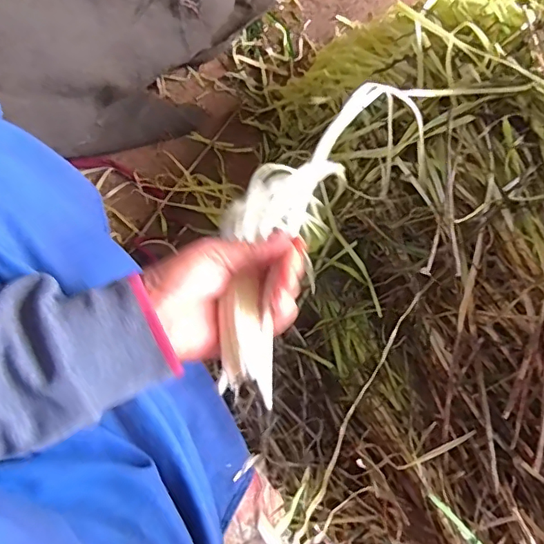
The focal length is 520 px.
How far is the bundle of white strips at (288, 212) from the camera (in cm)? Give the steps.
Opposite edges: (397, 88), (221, 395)
Real size ~ 29.1 cm
Apparent size = sqrt((397 - 221)**2 + (395 - 88)**2) = 354 px
Depth = focal length * real size / apparent size = 520 * 29.1 / 354 = 42.7 cm
